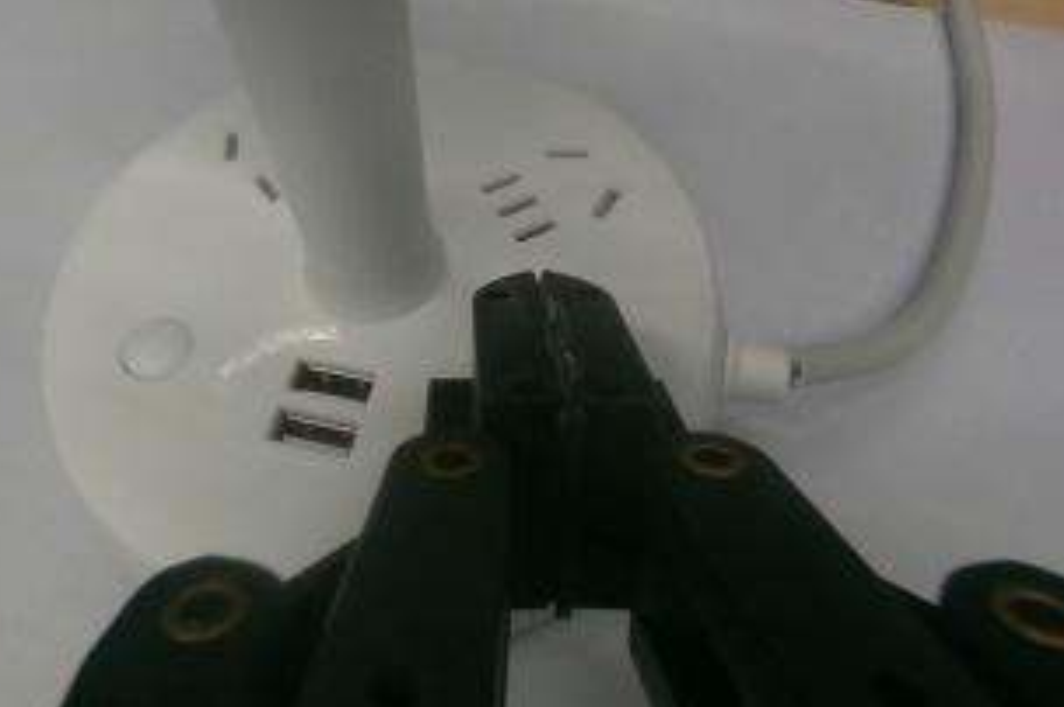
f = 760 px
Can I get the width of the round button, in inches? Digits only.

0.5

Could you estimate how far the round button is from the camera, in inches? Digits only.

4.9

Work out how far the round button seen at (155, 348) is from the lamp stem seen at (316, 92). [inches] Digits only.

2.3

